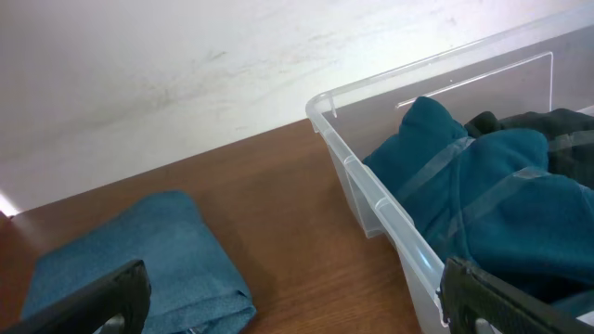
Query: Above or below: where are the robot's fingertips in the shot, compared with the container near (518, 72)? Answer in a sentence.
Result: The robot's fingertips appear below the container near (518, 72) in the shot.
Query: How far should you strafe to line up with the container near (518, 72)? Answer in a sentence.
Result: Measured sideways from the fingers, the position of the container near (518, 72) is 24.7 cm to the right.
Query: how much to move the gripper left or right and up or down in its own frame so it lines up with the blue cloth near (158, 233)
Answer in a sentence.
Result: To line the gripper up with the blue cloth near (158, 233) in its own frame, it should move 15.5 cm to the left and 13.9 cm down.
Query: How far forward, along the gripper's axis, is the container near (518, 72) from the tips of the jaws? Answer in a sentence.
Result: Projected onto the approach axis, the distance from the fingertips to the container near (518, 72) comes to 27.8 cm.
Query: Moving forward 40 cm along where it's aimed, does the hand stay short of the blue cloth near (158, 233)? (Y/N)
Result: N
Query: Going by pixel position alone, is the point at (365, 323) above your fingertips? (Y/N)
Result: N.
